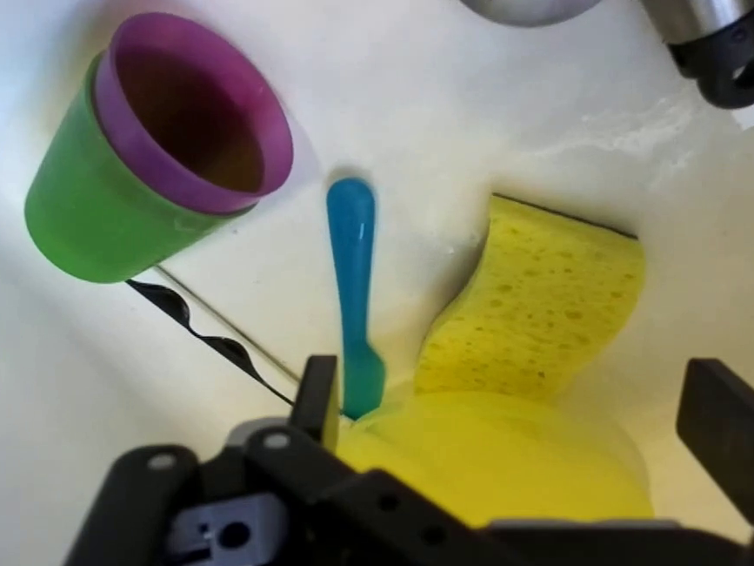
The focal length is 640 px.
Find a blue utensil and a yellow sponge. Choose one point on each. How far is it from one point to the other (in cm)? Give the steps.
Blue utensil: pixel (349, 192), depth ~ 28.6 cm
Yellow sponge: pixel (542, 307), depth ~ 28.5 cm
Difference across the image ~ 10.1 cm
Depth difference = 28.6 - 28.5 = 0.1 cm
Distance = sqrt(difference across the image**2 + depth difference**2) = sqrt(10.1**2 + 0.1**2) = 10.1 cm
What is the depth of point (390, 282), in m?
0.316
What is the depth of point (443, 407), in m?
0.314
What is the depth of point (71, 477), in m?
0.313
